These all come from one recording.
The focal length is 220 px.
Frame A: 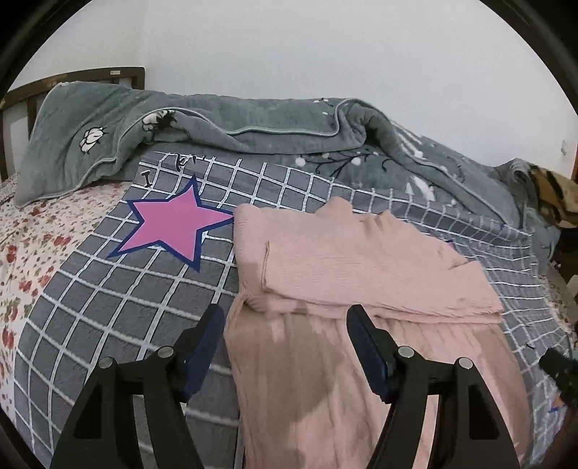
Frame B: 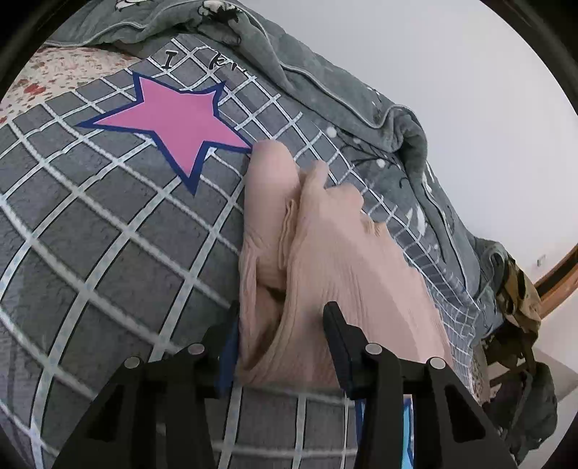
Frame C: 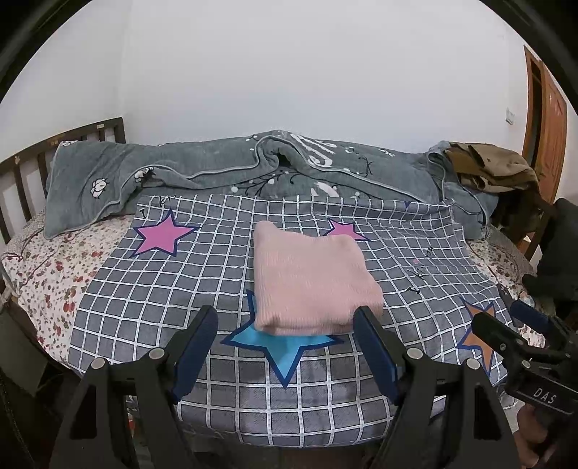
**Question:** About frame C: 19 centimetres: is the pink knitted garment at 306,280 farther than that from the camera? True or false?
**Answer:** true

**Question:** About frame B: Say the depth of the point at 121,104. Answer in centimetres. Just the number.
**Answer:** 12.4

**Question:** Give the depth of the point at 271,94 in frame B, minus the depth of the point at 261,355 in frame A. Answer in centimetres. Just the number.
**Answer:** 9.5

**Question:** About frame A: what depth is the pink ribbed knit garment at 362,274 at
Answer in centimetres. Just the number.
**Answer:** 22.0

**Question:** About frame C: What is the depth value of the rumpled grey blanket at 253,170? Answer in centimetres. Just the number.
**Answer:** 62.3

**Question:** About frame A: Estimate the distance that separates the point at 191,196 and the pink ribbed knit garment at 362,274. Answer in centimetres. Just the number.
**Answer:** 26.3

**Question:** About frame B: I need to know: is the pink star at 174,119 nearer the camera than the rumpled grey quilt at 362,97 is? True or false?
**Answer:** true

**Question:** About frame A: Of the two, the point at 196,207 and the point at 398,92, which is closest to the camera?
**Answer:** point at 196,207

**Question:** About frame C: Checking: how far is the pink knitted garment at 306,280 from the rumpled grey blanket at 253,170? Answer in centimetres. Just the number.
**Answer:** 43.2

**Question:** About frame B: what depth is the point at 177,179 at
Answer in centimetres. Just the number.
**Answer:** 13.4

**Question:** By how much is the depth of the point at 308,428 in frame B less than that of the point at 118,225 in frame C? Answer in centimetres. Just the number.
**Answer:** 43.3

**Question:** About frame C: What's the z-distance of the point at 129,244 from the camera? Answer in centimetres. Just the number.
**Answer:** 44.7

